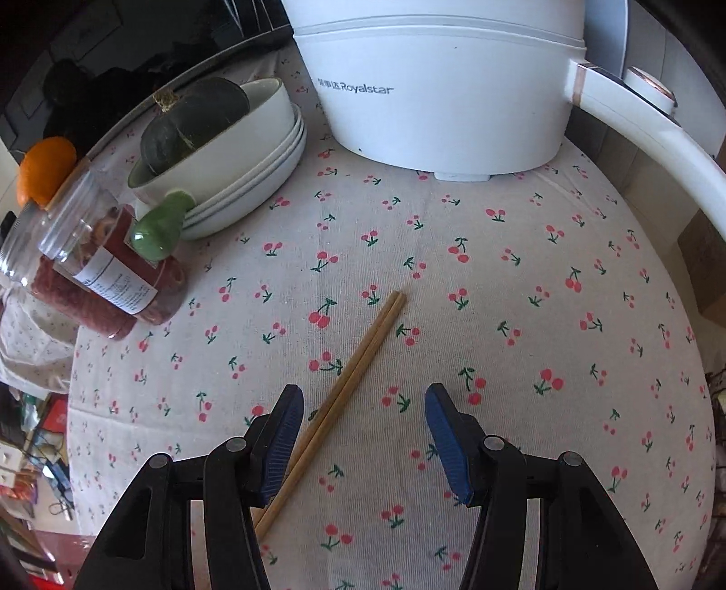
1. Pixel (245, 298) farther than pixel (594, 375) by, in m?
roughly 0.055 metres
2. Camera distance of pixel (479, 307), in m?
roughly 0.137 metres
3. I'd like the distance from the camera to pixel (296, 379). Measure in m.
roughly 0.138 metres
